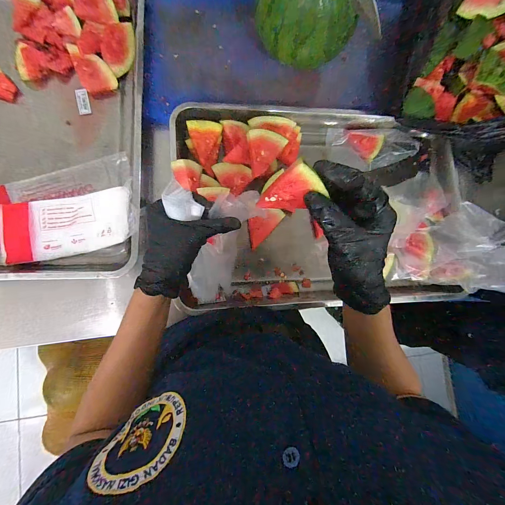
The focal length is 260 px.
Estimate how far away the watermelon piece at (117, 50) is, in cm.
49.3
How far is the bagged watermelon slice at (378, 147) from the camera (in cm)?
54.6
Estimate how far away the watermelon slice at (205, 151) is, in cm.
48.6
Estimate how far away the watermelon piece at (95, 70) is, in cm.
49.2
